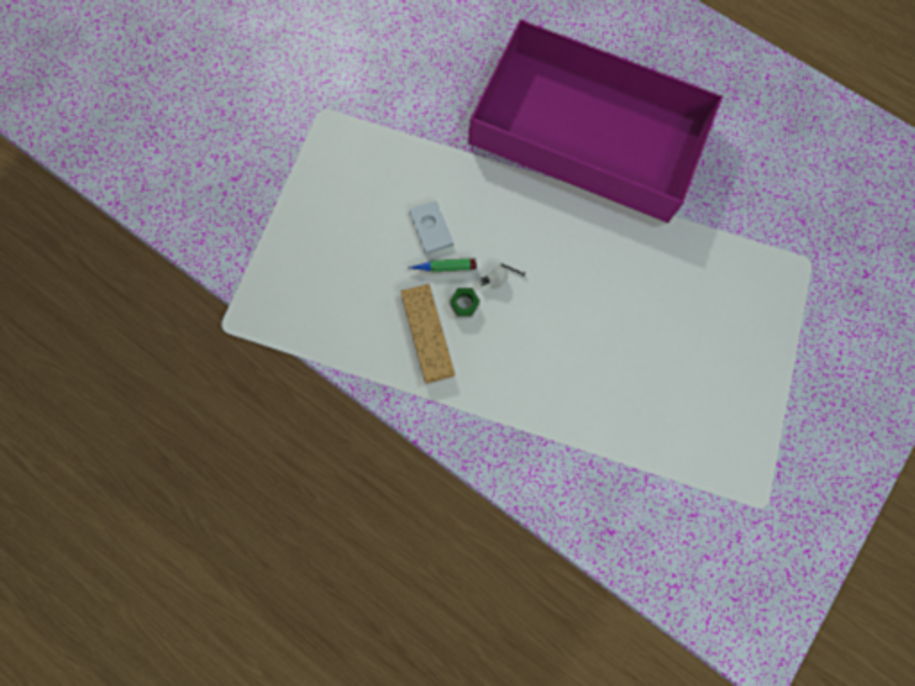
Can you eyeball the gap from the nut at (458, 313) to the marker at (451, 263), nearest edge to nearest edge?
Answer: Around 2.6 centimetres
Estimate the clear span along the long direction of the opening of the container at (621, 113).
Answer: Around 27.7 centimetres
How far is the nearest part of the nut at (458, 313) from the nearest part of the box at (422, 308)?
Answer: Around 1.8 centimetres
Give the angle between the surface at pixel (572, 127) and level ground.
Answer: Around 0°
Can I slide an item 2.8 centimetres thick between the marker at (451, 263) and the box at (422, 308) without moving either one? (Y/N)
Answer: N
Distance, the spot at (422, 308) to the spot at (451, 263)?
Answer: Around 6.8 centimetres
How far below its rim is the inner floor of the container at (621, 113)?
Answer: Around 5.0 centimetres
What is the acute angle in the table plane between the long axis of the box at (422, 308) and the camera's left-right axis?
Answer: Around 74°
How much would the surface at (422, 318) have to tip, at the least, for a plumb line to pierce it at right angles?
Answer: Around 0°
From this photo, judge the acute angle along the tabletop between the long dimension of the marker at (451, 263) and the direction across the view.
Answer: Around 5°
